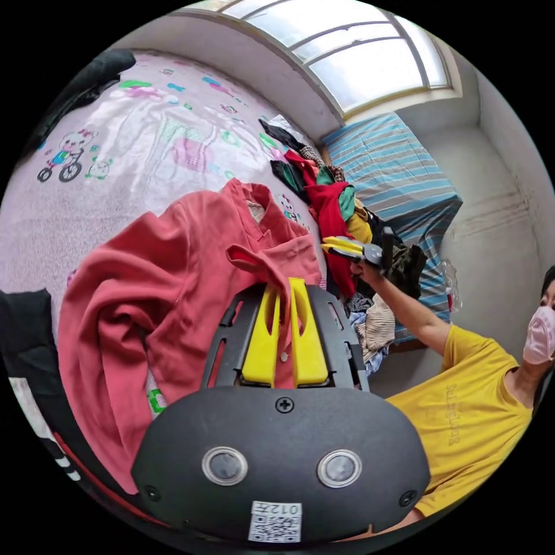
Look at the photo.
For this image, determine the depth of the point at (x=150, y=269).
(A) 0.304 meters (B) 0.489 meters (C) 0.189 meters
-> (C)
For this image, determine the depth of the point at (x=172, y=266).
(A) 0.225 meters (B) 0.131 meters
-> (A)
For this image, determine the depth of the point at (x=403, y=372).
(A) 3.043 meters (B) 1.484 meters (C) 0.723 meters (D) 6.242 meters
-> (B)
